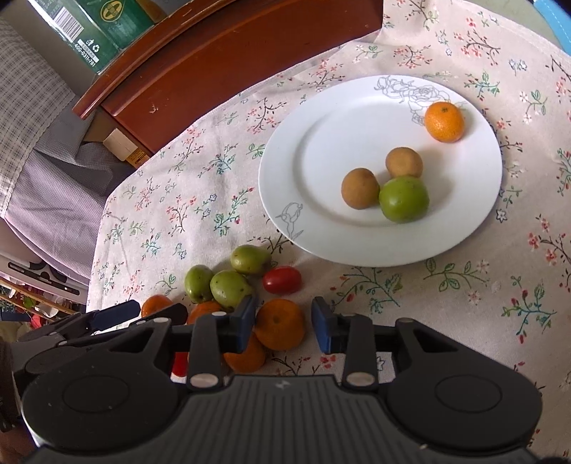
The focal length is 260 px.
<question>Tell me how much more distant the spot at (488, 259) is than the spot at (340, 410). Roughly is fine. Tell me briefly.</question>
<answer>The spot at (488, 259) is farther by 8 centimetres.</answer>
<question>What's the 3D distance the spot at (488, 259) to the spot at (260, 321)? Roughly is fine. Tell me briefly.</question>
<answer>~15 centimetres</answer>
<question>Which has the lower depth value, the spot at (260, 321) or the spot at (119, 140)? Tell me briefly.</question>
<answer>The spot at (260, 321) is closer.</answer>
